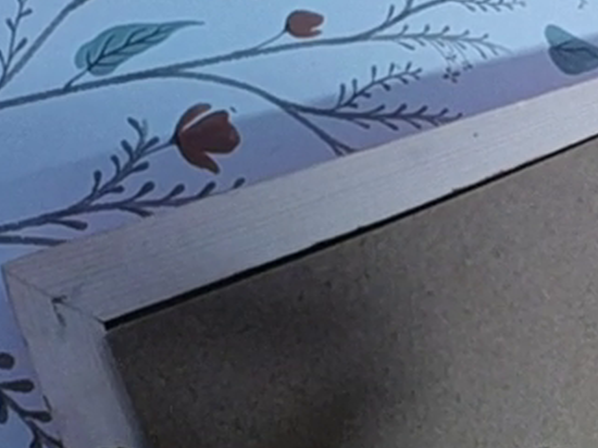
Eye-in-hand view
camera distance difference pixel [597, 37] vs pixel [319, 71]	1.7 in
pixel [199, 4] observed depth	5.9 in
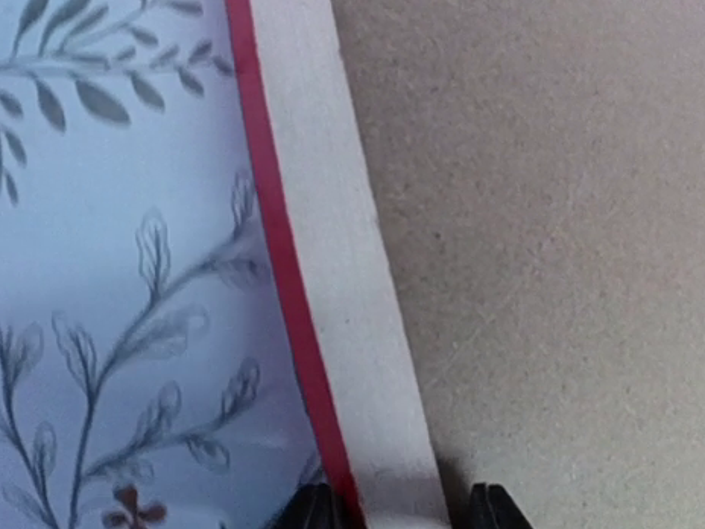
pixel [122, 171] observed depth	3.6 in
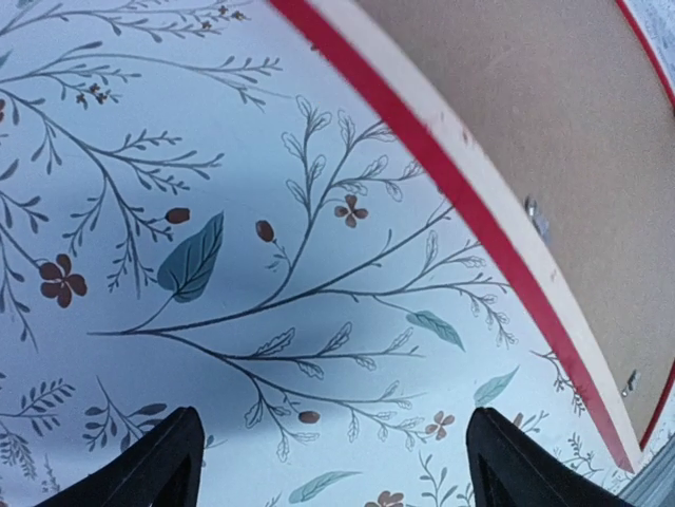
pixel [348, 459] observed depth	5.1 in
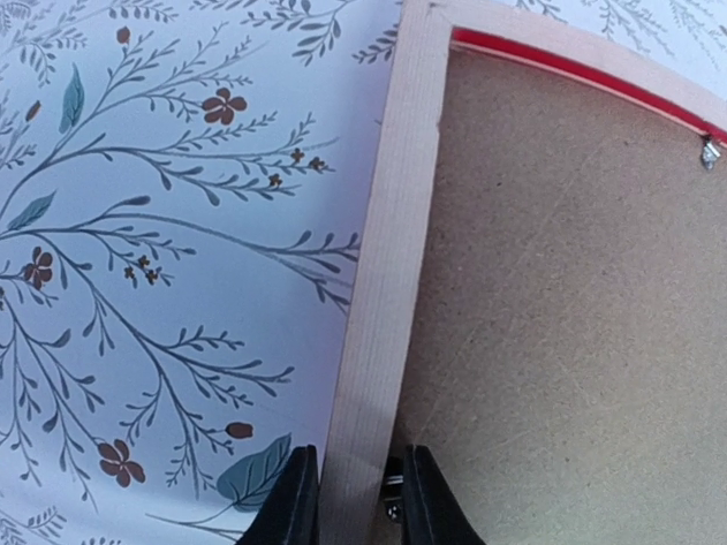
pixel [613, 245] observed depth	4.3 in
